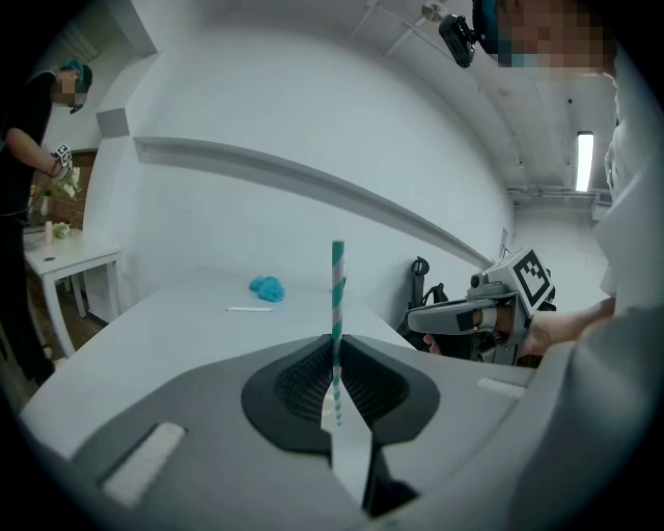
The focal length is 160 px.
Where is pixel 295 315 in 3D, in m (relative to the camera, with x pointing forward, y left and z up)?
(0.589, 0.152, -0.205)

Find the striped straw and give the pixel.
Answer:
(337, 300)

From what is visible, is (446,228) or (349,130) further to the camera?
(446,228)

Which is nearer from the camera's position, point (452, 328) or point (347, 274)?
point (452, 328)

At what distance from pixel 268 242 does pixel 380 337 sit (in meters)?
0.849

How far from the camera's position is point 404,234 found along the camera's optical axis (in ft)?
4.409

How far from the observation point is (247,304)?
1.824ft

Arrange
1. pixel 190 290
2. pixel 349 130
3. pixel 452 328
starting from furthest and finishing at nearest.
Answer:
pixel 349 130, pixel 190 290, pixel 452 328

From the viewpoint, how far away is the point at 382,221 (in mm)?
1240

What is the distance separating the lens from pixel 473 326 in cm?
13.2

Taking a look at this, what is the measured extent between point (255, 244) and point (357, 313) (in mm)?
751

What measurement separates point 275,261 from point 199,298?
56.8 cm

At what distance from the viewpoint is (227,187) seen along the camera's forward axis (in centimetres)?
82.0

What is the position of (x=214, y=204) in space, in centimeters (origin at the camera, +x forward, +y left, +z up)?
(81.1, 75.2, 37.2)

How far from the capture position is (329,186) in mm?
1039

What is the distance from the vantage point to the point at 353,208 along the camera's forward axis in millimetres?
1133

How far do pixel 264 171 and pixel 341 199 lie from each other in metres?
0.566

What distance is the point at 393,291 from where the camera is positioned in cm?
144.8
